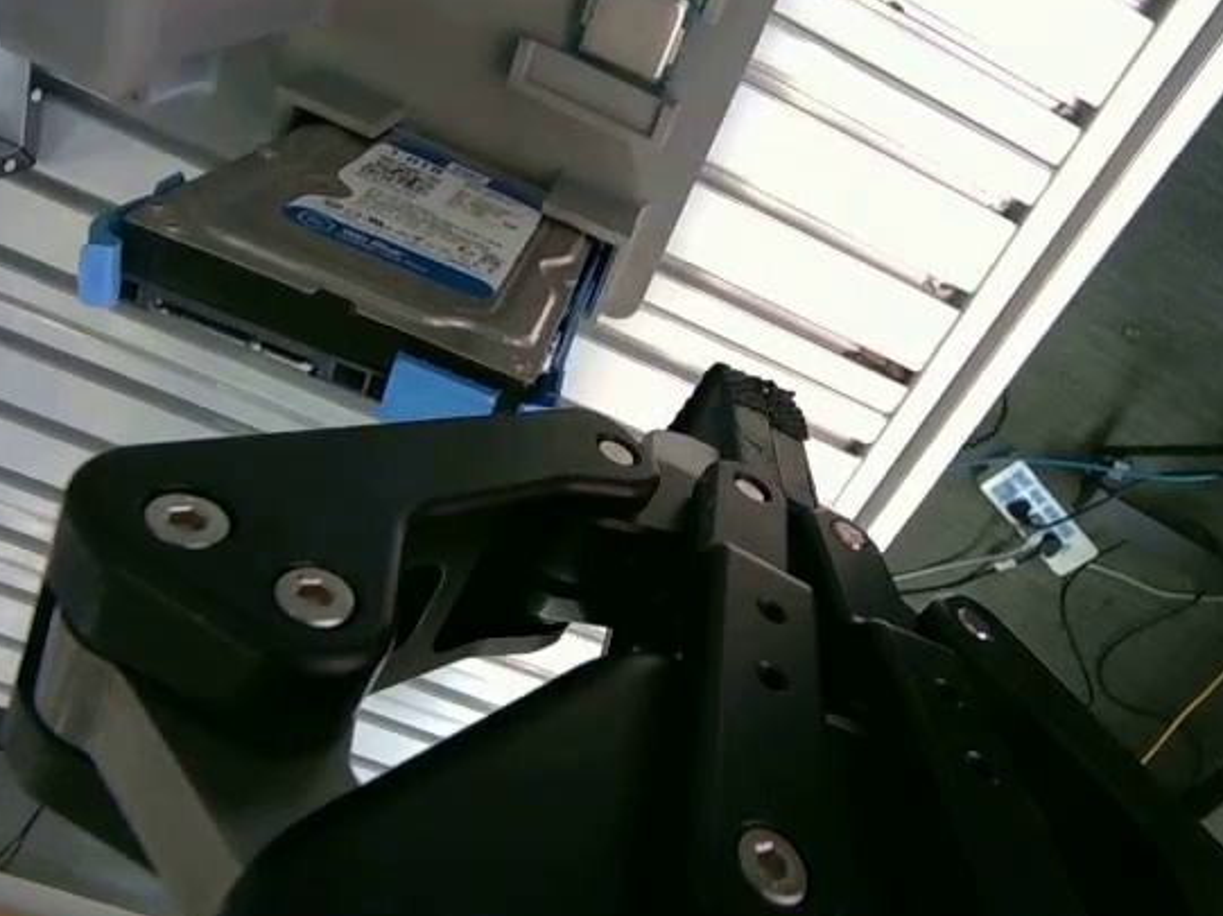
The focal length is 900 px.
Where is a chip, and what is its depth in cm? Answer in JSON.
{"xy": [634, 26], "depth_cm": 30.3}
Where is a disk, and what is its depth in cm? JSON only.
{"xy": [405, 218], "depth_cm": 26.5}
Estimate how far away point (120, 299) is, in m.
0.21
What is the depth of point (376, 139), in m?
0.31
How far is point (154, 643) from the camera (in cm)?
6.7
